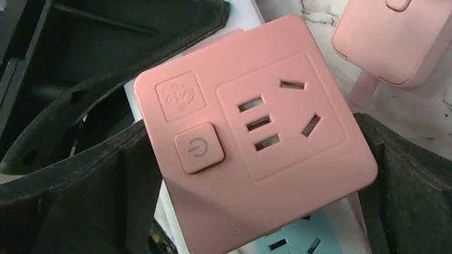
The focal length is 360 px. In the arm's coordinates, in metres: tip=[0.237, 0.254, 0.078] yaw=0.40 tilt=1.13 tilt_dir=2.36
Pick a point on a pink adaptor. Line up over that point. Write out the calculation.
Pink adaptor: pixel (258, 142)
Going straight down, the gripper lands at: (335, 120)
Offset right in the picture ≈ 0.028 m (measured parallel to the ground, though from here the point appears left of the landing spot)
Offset up in the picture ≈ -0.005 m
Picture right, in the arm's axes = (cos(yaw), sin(yaw)) = (cos(0.40), sin(0.40)) = (0.921, 0.389)
Picture up, in the arm's axes = (-sin(yaw), cos(yaw)) = (-0.389, 0.921)
Move = offset right × picture right + offset up × picture up = 0.028 × (0.921, 0.389) + (-0.005) × (-0.389, 0.921) = (0.028, 0.006) m
Goal = tip + move = (0.237, 0.254) + (0.028, 0.006) = (0.265, 0.260) m
Length of the move = √(0.028² + 0.006²) = 0.029 m
Lined up before the move (within 0.02 m)? 0.029 ≥ 0.02, so no
